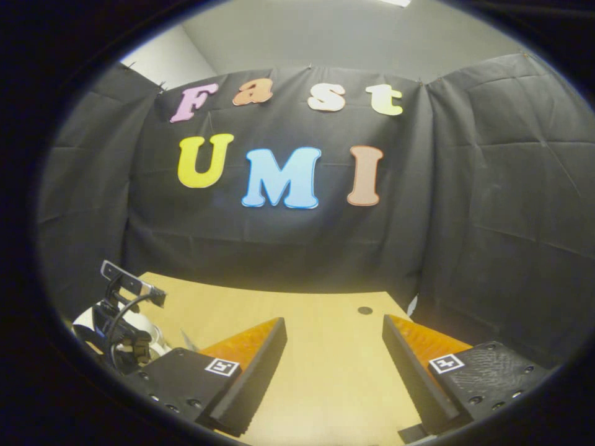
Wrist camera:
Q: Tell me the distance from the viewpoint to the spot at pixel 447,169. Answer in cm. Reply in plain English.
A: In this image, the depth of the spot at pixel 447,169 is roughly 75.3cm.
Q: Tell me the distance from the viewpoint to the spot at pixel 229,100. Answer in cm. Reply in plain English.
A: In this image, the depth of the spot at pixel 229,100 is roughly 97.4cm.
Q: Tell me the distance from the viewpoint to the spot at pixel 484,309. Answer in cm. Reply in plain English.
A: In this image, the depth of the spot at pixel 484,309 is roughly 43.8cm.
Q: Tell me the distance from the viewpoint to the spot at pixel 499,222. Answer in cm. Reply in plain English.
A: In this image, the depth of the spot at pixel 499,222 is roughly 47.0cm.
